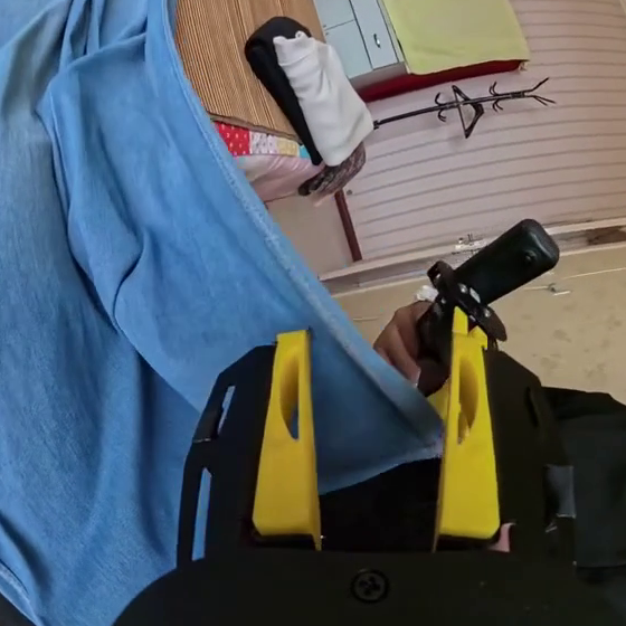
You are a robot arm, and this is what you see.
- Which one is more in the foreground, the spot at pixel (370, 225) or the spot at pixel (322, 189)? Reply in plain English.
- Between the spot at pixel (370, 225) and the spot at pixel (322, 189), the one more in the foreground is the spot at pixel (322, 189).
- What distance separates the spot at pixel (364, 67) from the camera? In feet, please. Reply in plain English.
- The z-distance from the camera to the spot at pixel (364, 67) is 6.9 ft.
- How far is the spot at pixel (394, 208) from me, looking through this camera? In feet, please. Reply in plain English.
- As far as I can tell, the spot at pixel (394, 208) is 10.0 ft from the camera.
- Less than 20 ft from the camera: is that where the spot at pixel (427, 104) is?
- Yep.
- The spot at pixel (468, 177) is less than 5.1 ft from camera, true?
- Nope.
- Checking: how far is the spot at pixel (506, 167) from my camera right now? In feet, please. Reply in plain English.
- The spot at pixel (506, 167) appears at a camera distance of 7.9 ft.
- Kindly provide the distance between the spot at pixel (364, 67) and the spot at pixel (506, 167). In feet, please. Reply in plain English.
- In the real scene, the spot at pixel (364, 67) and the spot at pixel (506, 167) are separated by 5.1 ft, point to point.
